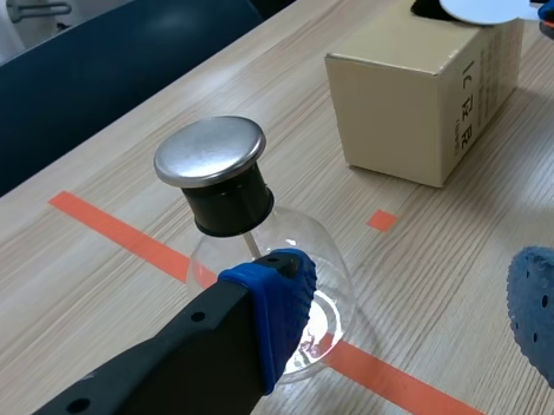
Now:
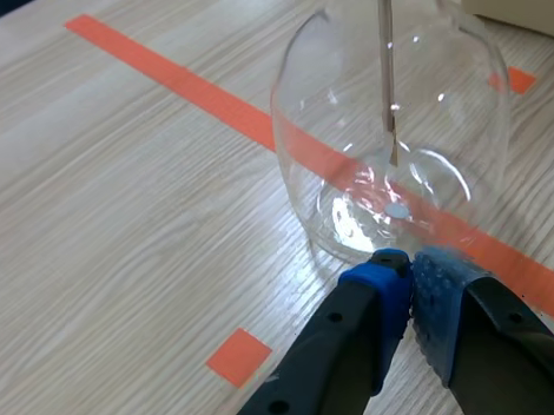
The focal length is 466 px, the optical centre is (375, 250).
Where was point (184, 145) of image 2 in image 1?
[143, 297]
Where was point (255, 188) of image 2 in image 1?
hidden
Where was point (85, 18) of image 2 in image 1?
[65, 194]
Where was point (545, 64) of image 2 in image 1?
[404, 204]
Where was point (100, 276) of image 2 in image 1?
hidden
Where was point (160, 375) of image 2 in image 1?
out of view
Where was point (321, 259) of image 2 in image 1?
hidden
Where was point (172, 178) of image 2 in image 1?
[134, 325]
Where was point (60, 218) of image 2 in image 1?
[52, 366]
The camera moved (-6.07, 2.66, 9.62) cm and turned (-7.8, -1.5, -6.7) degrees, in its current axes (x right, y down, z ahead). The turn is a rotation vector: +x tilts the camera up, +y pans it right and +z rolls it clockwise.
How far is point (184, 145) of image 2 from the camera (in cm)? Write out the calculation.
Match in image 1: (143, 297)
Lens distortion: small
Corrected for the turn = (143, 297) rotated by (7.8, 1.5, 6.7) degrees = (158, 207)
Shift in y = 207 - 145 = 62 px
Pixels from centre = 207 - 250 = -43 px
Depth = (focal length × move down - pixels from centre × move ahead) / shift = (466 × 2.66 - (-43) × 9.62) / 62 = (1239.56 - (-413.66)) / 62 = 1653.22 / 62 = 26.7 cm
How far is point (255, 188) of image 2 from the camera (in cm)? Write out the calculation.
Match in image 1: hidden, so can't triangulate
Estimated depth ≈ 23.7 cm
